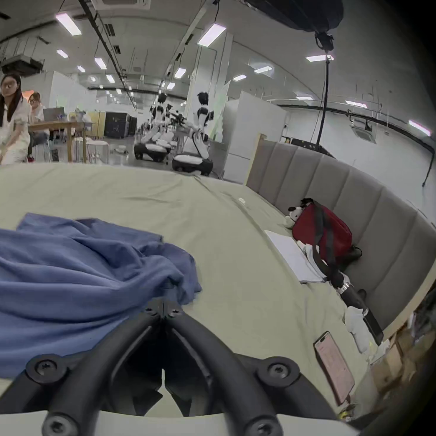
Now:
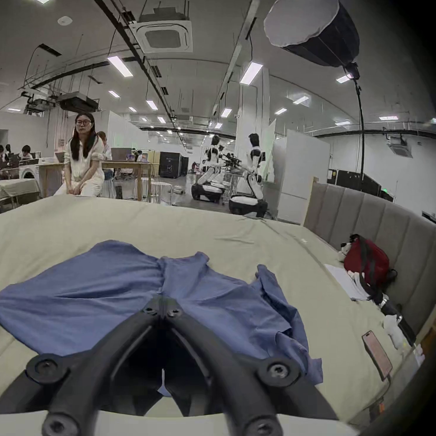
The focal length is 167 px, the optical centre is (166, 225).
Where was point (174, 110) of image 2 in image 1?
[125, 69]
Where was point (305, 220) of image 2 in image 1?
[248, 179]
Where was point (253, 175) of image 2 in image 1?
[199, 133]
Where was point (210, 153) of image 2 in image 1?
[155, 110]
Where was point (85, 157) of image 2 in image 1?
[9, 121]
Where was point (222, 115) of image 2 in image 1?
[175, 76]
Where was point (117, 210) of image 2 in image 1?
[27, 174]
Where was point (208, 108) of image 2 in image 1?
[162, 68]
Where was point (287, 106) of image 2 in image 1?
[248, 74]
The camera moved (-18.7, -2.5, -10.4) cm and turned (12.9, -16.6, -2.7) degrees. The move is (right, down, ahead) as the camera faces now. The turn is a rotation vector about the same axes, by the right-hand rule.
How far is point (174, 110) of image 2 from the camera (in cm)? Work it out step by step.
Match in image 1: (125, 69)
Lens distortion: too large to triangulate
Estimated depth ~ 707.6 cm
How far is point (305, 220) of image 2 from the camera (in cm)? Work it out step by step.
Match in image 1: (248, 179)
Lens distortion: too large to triangulate
Estimated depth ~ 95.1 cm
